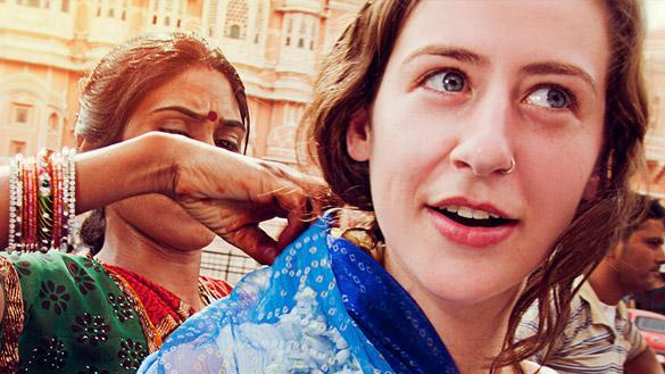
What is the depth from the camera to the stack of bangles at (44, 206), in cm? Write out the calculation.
Edge pixels: (45, 150), (38, 252)
Physical span across the line of sight: about 13.1 cm
Apparent span = sqrt((45 - 38)^2 + (252 - 150)^2) = 102 px
Focal length: about 730 px
Depth = focal length * physical span / apparent span = 730 * 13.1 / 102 = 93.8 cm
